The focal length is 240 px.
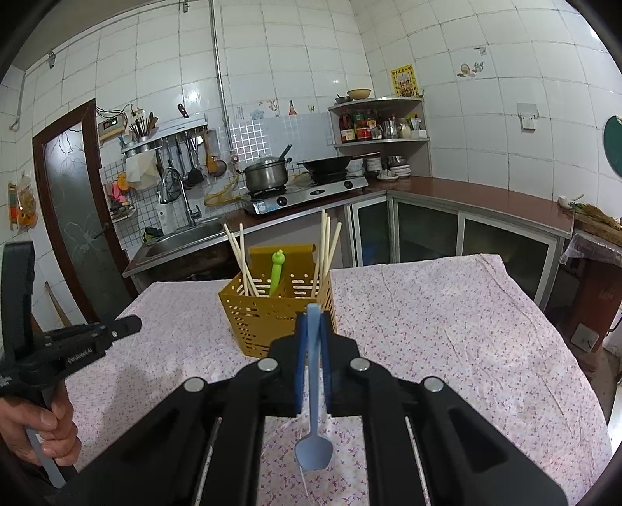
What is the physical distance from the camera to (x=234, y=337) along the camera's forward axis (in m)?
0.421

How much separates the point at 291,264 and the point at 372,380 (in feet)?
0.975

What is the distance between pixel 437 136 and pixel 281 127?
1156 mm

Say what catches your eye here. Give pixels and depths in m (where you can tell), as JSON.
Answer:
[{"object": "light blue plastic spoon", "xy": [313, 447]}, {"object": "yellow holder", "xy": [268, 311], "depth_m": 0.315}]

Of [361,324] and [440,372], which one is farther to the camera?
[361,324]

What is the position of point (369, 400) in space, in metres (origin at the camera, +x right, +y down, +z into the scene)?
(0.018, 0.045, 0.063)

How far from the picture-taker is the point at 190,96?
46.68 inches

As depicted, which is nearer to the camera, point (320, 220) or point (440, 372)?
point (440, 372)

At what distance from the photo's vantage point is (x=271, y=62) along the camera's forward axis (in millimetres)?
1335

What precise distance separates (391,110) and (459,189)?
2.959ft

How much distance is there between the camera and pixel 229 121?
1.365 meters

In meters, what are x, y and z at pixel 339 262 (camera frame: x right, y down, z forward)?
(0.172, 0.043, 1.490)

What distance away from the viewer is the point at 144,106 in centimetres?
105.1

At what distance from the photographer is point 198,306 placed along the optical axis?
21.03 inches

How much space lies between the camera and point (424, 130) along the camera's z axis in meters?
1.486

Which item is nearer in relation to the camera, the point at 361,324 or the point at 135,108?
the point at 361,324

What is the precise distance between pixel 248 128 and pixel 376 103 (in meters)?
0.962

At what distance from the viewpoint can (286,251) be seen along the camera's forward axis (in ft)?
1.175
